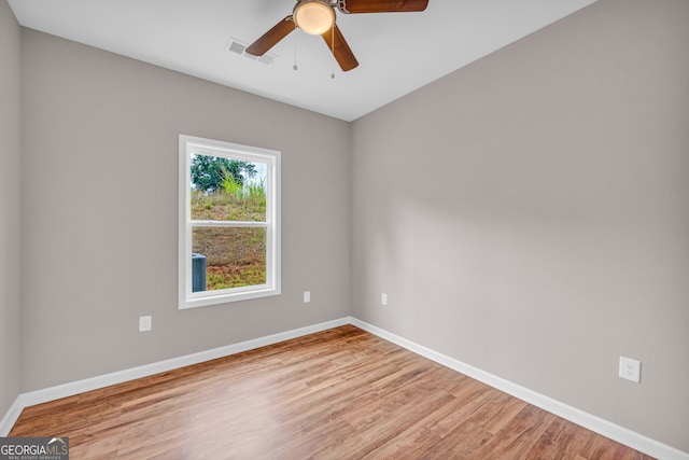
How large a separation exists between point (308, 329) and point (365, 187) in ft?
5.97

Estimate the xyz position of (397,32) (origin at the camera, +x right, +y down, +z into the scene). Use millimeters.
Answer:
(386, -1427, 2207)

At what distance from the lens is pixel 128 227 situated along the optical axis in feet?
8.22

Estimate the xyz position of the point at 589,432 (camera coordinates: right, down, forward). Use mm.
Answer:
(1516, 1253, 1886)

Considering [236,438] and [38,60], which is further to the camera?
[38,60]

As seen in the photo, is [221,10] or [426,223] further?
[426,223]

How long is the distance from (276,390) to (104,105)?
103 inches

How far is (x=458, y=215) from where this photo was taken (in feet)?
8.91

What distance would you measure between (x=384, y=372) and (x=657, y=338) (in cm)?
181

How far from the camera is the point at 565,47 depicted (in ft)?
6.68

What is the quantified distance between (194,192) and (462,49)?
2.64 m

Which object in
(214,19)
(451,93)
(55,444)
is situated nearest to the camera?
(55,444)

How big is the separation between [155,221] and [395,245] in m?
2.31

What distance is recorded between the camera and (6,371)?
1923 millimetres

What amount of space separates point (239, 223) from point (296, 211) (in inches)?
25.8

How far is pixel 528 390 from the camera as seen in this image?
2223 millimetres

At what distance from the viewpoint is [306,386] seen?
2422mm

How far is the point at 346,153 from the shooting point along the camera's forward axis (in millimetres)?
3938

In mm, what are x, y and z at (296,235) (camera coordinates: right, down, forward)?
(-552, 62, 3514)

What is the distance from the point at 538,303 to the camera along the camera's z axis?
2.19 metres

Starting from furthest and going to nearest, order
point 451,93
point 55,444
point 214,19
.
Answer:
point 451,93
point 214,19
point 55,444

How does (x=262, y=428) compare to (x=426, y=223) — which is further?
(x=426, y=223)

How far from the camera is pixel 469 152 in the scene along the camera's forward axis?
104 inches
